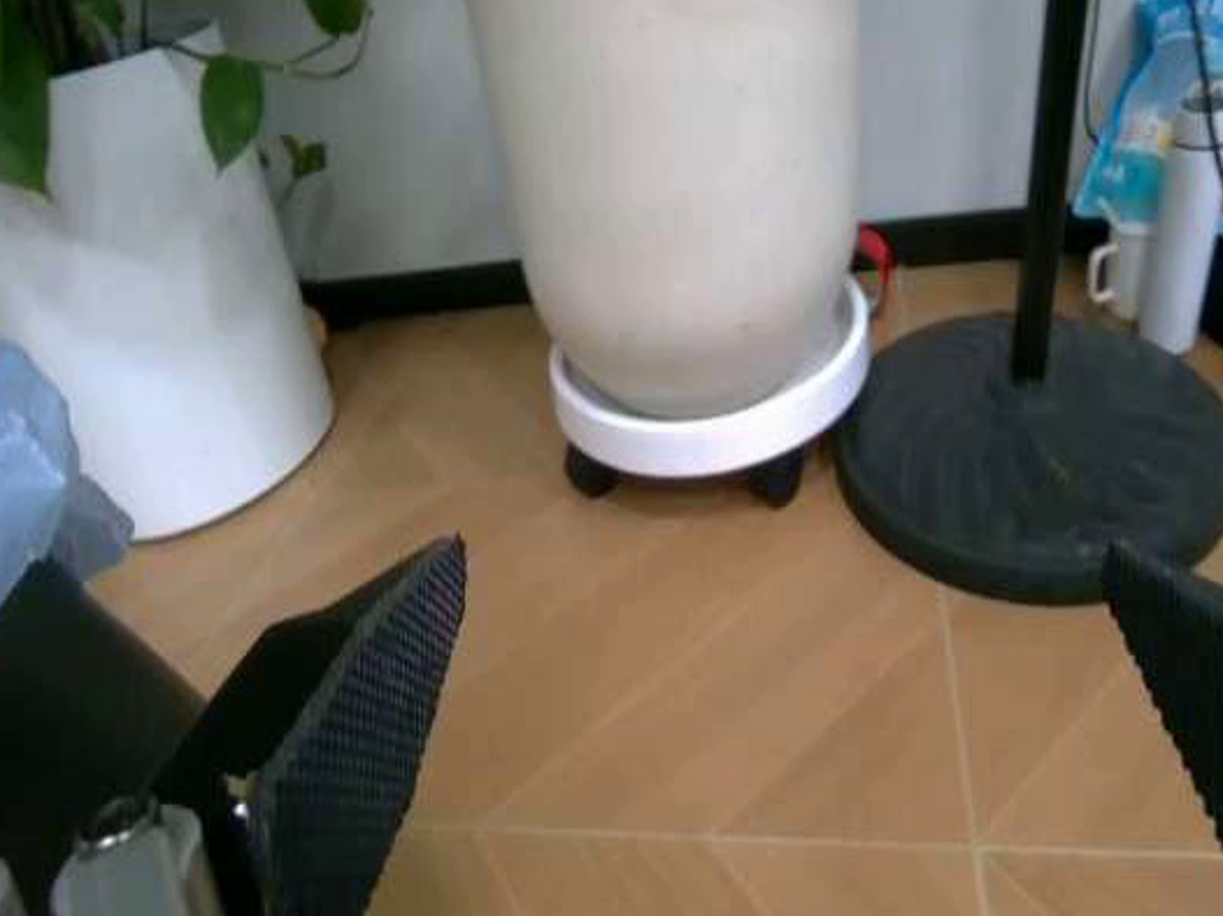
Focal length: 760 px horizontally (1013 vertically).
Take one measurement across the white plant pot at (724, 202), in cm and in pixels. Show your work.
Actual span: about 34.9 cm
Edges: (512, 202), (854, 202)
Span in the image = 854 - 512 = 342 px
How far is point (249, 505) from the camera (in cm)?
103.1
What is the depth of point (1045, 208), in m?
0.737
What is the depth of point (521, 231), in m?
0.796
